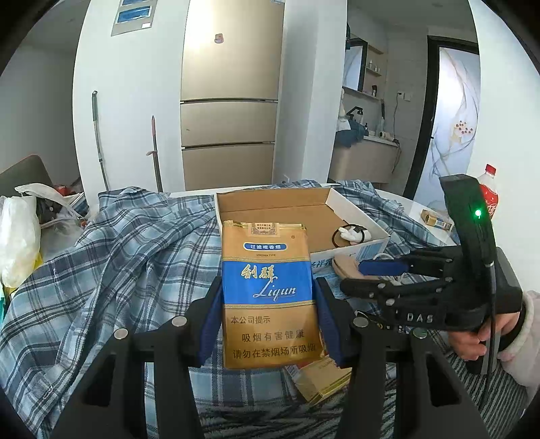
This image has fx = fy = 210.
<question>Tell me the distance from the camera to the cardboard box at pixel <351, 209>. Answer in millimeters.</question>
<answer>366</answer>
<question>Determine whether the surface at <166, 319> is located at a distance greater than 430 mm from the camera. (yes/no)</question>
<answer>No.</answer>
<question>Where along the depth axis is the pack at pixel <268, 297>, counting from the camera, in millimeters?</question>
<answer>107</answer>
